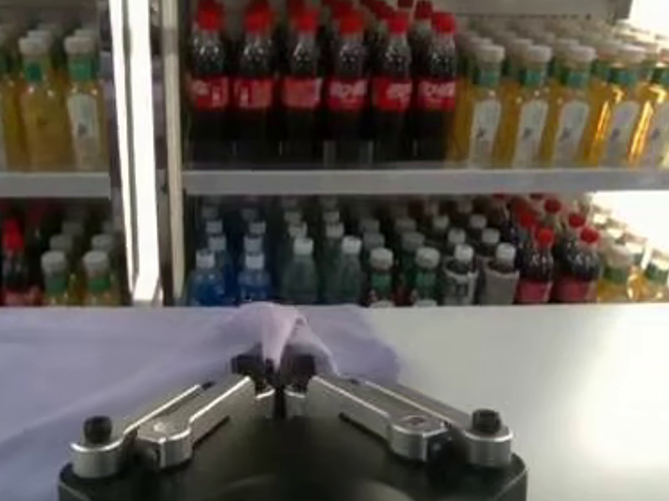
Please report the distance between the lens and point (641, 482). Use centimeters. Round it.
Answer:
approx. 32 centimeters
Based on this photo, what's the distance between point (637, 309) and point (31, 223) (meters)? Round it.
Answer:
approx. 0.92 meters
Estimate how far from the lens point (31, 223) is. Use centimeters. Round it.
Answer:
approx. 98 centimeters
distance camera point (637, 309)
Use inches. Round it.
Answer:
approx. 19 inches
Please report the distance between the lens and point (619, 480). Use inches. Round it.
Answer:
approx. 12 inches
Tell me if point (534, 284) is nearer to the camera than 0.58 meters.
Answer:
no
